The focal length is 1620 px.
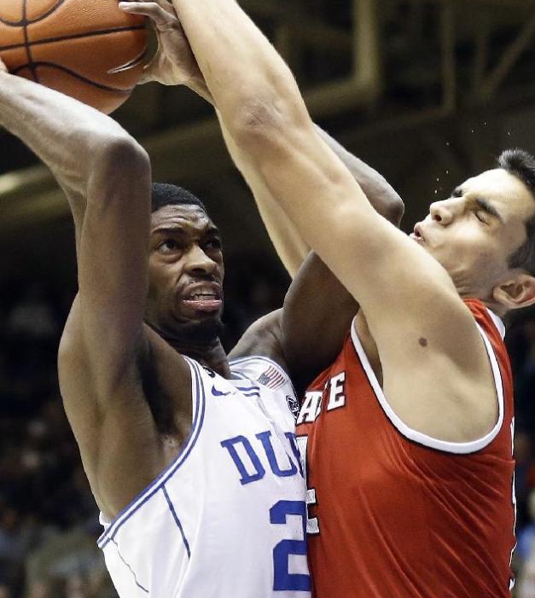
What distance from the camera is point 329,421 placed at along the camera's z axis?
3457 mm

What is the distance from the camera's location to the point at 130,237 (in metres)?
3.31

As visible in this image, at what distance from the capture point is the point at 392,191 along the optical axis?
151 inches

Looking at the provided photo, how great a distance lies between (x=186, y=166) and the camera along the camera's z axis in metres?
16.9

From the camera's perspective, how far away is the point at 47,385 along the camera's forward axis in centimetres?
1980

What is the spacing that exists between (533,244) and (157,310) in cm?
88

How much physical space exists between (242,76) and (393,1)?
12861 millimetres

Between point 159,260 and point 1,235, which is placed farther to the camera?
point 1,235

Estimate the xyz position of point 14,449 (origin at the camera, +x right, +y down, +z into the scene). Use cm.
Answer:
(-284, 169, 1834)

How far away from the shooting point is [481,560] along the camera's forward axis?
3.32 metres

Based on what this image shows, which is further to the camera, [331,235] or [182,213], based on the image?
[182,213]

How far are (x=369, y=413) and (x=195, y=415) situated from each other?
37cm

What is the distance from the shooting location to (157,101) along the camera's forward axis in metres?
17.9

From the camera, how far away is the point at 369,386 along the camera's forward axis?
338 centimetres

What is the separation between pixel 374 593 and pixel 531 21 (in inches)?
482

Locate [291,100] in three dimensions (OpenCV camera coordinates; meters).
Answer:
(0.05, -0.40, 3.28)

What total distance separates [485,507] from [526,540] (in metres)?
8.70

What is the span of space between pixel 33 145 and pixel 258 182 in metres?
0.74

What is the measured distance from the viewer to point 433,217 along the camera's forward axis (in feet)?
11.9

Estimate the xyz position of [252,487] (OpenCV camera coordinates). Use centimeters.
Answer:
(-3, 39, 337)

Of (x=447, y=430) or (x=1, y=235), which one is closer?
(x=447, y=430)

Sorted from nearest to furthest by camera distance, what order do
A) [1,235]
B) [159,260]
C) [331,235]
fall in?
[331,235], [159,260], [1,235]

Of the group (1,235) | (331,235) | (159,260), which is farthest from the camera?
(1,235)
